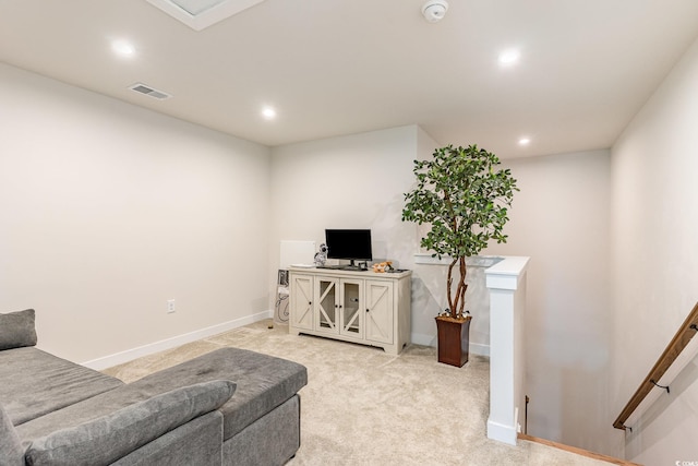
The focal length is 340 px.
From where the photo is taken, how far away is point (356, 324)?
3783mm

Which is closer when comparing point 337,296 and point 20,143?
point 20,143

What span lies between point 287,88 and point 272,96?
0.79ft

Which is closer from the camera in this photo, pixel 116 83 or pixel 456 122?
pixel 116 83

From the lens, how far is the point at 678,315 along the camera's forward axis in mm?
2252

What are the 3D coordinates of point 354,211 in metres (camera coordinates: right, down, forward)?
(0.08, -0.27, 4.30)

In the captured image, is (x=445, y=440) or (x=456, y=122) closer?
(x=445, y=440)

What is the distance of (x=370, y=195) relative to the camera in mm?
4188

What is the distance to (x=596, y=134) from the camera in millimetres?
4137

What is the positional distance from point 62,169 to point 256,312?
2.74 m

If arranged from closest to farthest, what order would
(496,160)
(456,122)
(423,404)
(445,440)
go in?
(445,440)
(423,404)
(496,160)
(456,122)

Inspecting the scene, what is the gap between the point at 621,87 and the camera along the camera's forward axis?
2846 mm

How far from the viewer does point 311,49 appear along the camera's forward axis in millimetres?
2338

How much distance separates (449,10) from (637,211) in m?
2.81

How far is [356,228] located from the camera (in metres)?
4.30

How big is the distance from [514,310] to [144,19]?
2812mm

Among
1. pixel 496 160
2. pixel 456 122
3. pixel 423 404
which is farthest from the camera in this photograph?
pixel 456 122

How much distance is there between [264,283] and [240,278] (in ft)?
1.45

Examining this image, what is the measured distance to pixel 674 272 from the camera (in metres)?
2.37

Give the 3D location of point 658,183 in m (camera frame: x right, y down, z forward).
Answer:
(2.47, -0.39, 2.74)

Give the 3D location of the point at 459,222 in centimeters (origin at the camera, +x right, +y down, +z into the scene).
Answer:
(108, -11, 334)

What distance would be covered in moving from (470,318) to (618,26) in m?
2.49

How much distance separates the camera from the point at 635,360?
318cm
